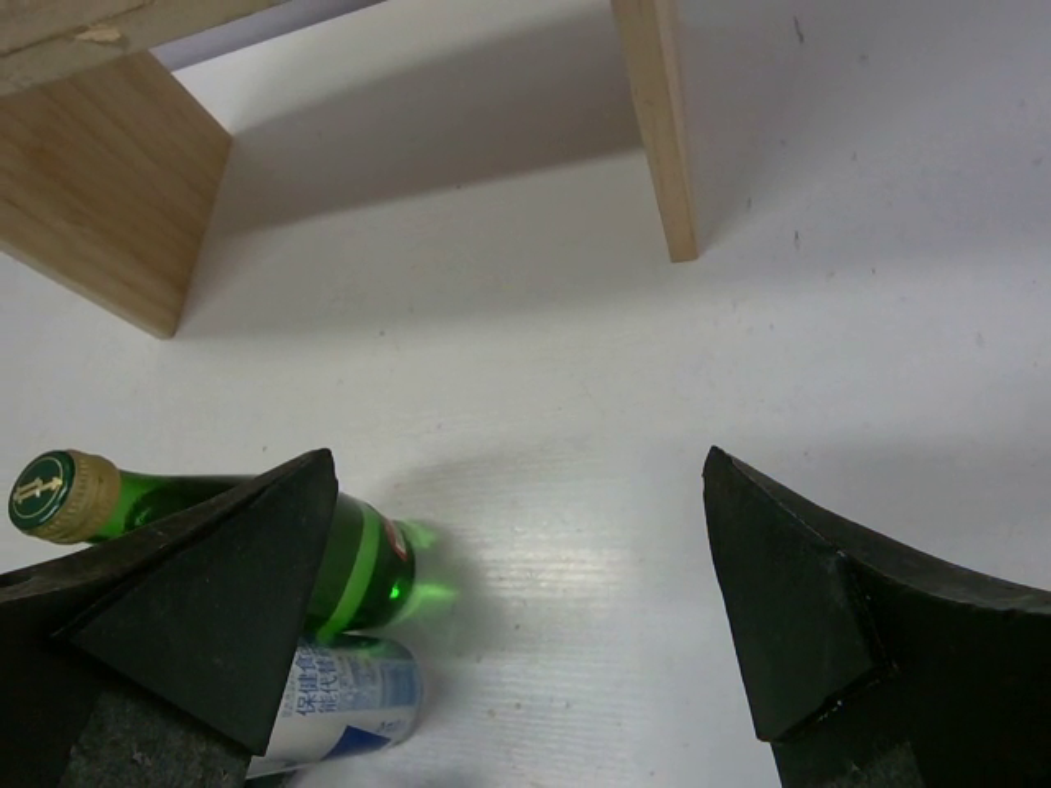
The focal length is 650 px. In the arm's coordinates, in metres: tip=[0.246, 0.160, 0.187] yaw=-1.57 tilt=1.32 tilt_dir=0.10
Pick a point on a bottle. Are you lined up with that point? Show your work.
Bottle: at (71, 496)
Going straight down, the gripper lands at: (659, 579)
Offset right in the image ≈ -0.140 m
Offset up in the image ≈ 0.003 m
Image right, in the arm's axes = (cos(yaw), sin(yaw)) = (cos(-1.57), sin(-1.57)) = (0.001, -1.000)
Image up, in the arm's axes = (-sin(yaw), cos(yaw)) = (1.000, 0.001)
Move = offset right · image right + offset up · image up = -0.140 · (0.001, -1.000) + 0.003 · (1.000, 0.001) = (0.003, 0.140) m
New position = tip + move = (0.246, 0.160) + (0.003, 0.140) = (0.249, 0.300) m
Length of the move = √(0.003² + 0.140²) = 0.140 m
Lined up (within 0.02 m)? 0.140 ≥ 0.02, so no
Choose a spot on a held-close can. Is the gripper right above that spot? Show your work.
Held-close can: at (352, 698)
Going straight down, the gripper lands at: (659, 579)
Offset right in the image ≈ -0.117 m
Offset up in the image ≈ -0.052 m
Image right, in the arm's axes = (cos(yaw), sin(yaw)) = (cos(-1.57), sin(-1.57)) = (0.001, -1.000)
Image up, in the arm's axes = (-sin(yaw), cos(yaw)) = (1.000, 0.001)
Move = offset right · image right + offset up · image up = -0.117 · (0.001, -1.000) + (-0.052) · (1.000, 0.001) = (-0.052, 0.117) m
New position = tip + move = (0.246, 0.160) + (-0.052, 0.117) = (0.194, 0.277) m
Length of the move = √((-0.052)² + 0.117²) = 0.128 m
Lined up (within 0.02 m)? 0.128 ≥ 0.02, so no
